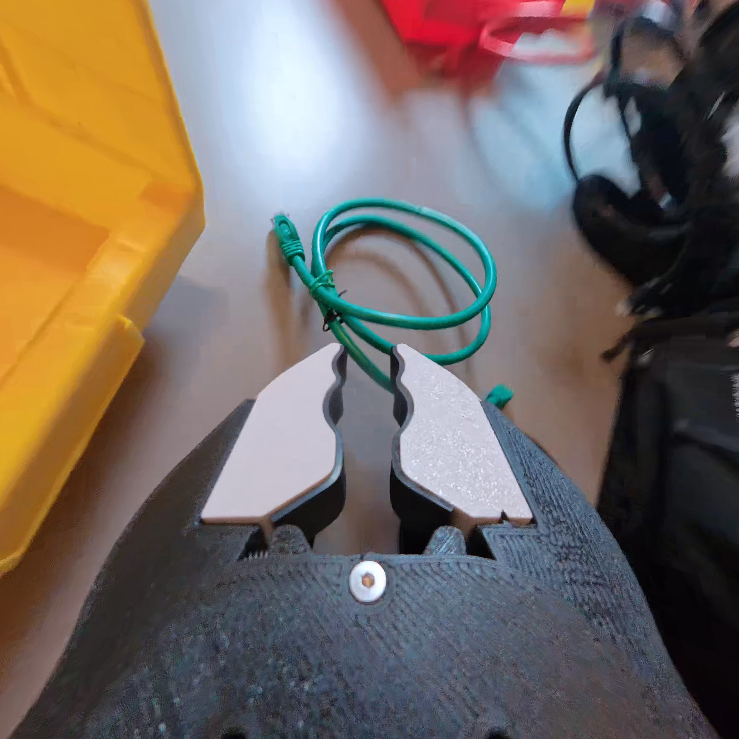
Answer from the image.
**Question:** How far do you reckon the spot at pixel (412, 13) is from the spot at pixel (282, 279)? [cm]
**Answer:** 29.7 cm

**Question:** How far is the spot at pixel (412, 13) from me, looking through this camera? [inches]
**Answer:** Its depth is about 11.0 in.

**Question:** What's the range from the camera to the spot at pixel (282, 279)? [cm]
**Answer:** Roughly 18.3 cm from the viewpoint.

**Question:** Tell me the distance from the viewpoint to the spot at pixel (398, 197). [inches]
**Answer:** Somewhere near 9.5 in.

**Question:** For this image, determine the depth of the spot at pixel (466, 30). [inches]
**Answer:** It's 12.0 in away.

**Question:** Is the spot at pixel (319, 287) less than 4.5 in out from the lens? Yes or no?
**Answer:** no

